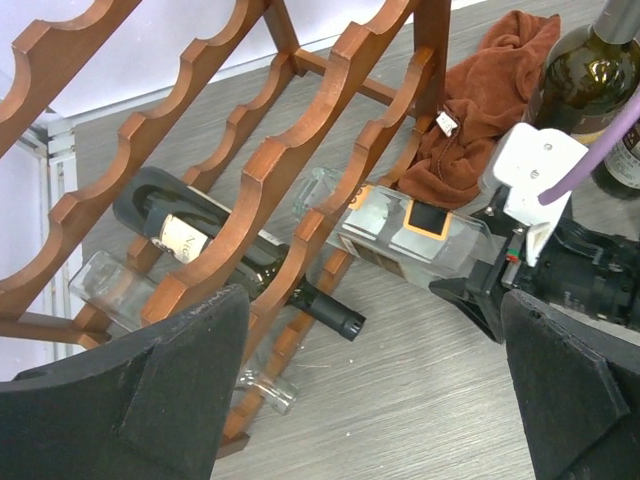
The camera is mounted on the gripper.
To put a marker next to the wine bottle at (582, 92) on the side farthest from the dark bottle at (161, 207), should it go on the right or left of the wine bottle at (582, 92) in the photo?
right
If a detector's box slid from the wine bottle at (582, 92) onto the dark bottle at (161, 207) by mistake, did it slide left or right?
left
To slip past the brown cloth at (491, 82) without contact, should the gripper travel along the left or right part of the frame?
left
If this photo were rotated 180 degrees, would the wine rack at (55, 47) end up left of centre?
no
